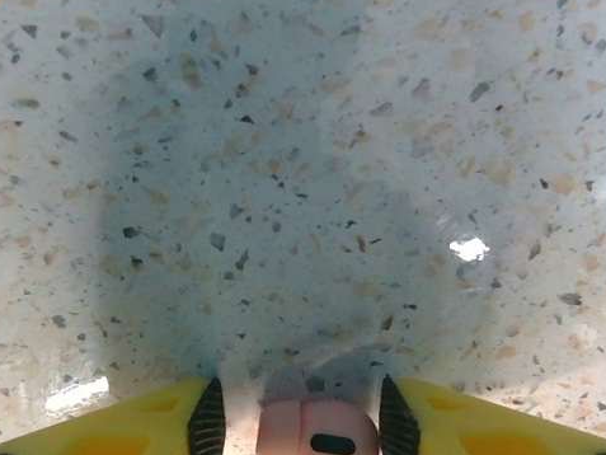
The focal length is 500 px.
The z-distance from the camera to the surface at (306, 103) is 76 millimeters.
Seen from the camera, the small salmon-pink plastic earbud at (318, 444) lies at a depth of 87 millimeters.
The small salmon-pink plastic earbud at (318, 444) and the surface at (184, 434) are 27 millimeters apart.
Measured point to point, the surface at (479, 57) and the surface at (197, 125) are 44 millimeters apart.
